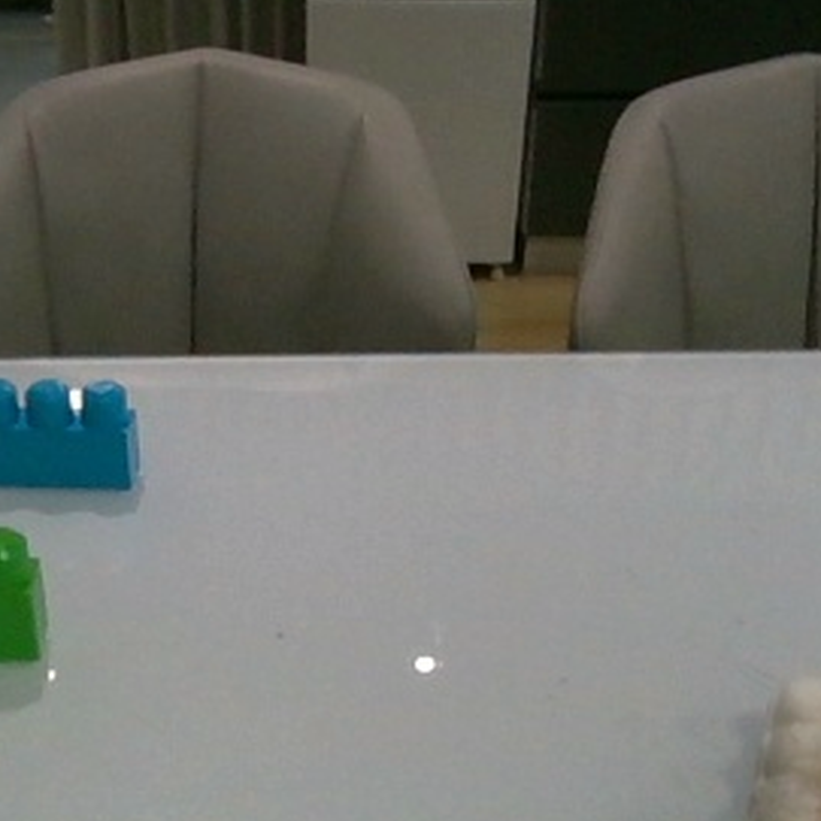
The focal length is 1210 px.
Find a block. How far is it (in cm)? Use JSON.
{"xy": [46, 446], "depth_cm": 69.2}
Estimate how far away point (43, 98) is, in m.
1.02
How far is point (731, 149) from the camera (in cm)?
102.2
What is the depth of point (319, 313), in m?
1.02
